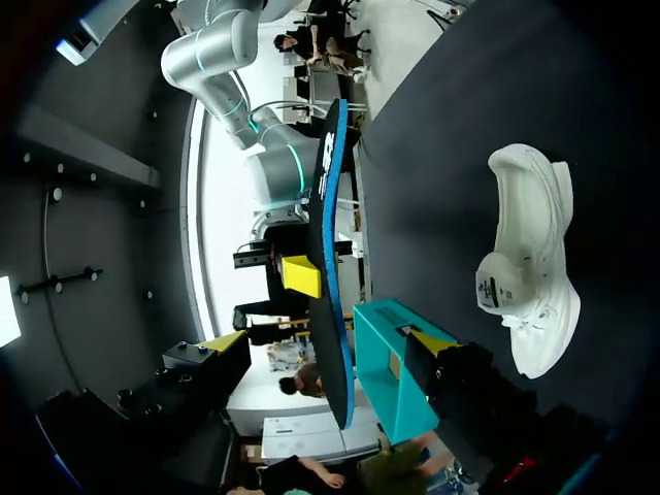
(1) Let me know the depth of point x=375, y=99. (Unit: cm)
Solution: Somewhere near 218.8 cm.
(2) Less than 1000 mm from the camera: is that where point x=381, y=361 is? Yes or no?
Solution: Yes
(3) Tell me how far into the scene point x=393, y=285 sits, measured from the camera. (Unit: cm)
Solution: Estimated at 70.7 cm.
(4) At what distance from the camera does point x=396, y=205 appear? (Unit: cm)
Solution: Roughly 62.8 cm.
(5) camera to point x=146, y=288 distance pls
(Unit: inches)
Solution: Roughly 90.0 in from the viewpoint.
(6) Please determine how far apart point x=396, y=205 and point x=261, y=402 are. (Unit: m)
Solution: I'd say 3.441 m.
